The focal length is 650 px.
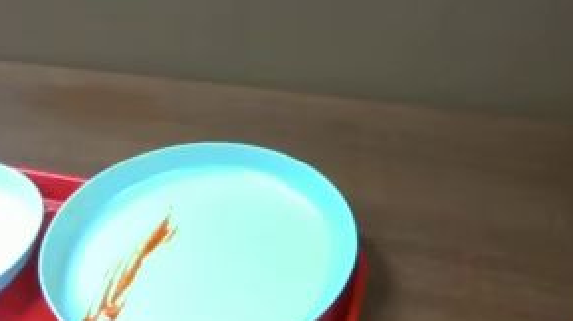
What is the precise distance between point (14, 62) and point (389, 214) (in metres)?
0.46

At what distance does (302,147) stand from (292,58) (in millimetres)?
135

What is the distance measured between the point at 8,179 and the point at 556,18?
47.2cm

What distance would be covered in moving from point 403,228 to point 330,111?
0.19 meters

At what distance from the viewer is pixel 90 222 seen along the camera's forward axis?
1.327 feet

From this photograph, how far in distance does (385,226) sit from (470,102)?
232 mm

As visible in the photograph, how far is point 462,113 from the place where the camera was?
23.77 inches

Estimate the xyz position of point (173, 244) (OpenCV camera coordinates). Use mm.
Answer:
(-69, 51, 399)

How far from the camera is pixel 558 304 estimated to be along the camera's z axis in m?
0.38

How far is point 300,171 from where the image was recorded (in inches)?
16.94

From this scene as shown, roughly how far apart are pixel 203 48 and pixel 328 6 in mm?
138

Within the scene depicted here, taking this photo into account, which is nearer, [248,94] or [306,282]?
[306,282]

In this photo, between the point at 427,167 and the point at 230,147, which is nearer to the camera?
the point at 230,147

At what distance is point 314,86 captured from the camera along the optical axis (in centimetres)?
64.8

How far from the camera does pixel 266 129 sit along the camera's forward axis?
56.7cm

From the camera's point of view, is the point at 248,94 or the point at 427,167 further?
the point at 248,94

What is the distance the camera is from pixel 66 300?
357 mm

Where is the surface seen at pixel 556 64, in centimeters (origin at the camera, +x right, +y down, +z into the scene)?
(24.7, -8.9, 58.9)

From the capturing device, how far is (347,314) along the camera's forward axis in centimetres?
35.7

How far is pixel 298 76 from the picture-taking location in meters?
0.65

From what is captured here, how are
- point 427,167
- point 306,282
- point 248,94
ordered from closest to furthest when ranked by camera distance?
point 306,282 → point 427,167 → point 248,94

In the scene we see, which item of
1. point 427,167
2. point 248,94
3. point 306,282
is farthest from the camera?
point 248,94

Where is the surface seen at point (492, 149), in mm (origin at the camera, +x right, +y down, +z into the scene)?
(172, -10, 543)
